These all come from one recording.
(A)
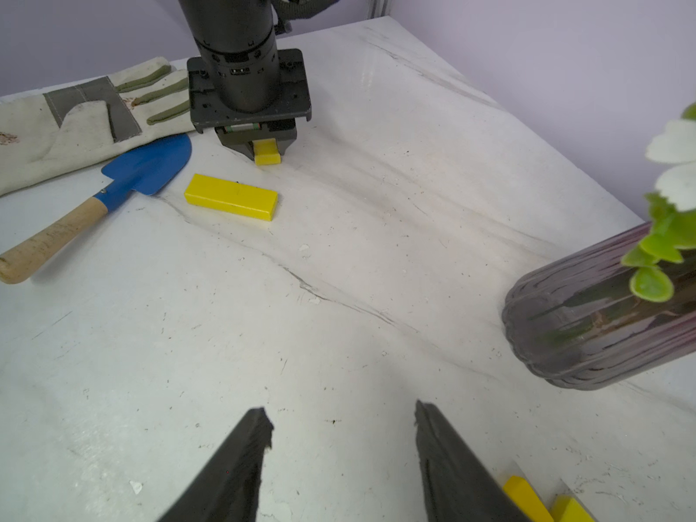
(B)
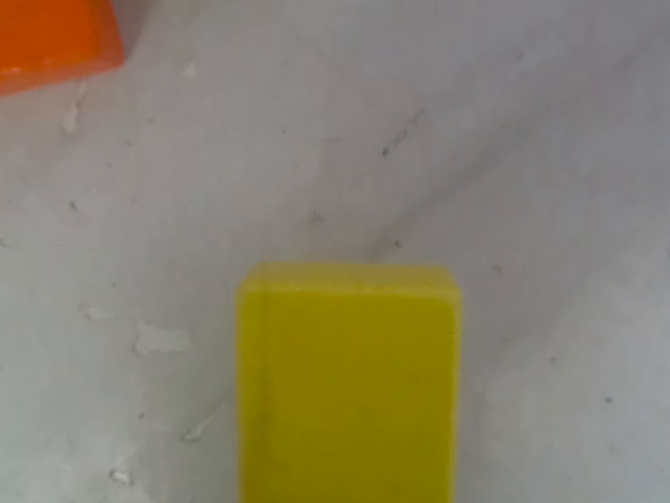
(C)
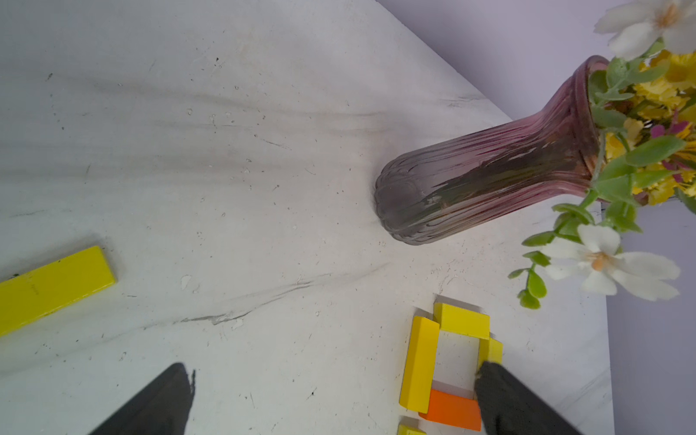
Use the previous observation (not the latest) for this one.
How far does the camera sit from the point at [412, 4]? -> 10.1 centimeters
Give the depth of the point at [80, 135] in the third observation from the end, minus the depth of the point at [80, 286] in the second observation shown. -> 21.4 centimeters
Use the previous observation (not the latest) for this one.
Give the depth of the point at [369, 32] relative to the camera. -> 10.1 centimeters
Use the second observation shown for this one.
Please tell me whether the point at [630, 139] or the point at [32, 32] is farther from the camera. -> the point at [630, 139]
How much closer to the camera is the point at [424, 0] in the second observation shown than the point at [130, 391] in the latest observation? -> 11.0 centimeters
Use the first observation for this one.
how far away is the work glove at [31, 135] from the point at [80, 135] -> 5.2 centimeters
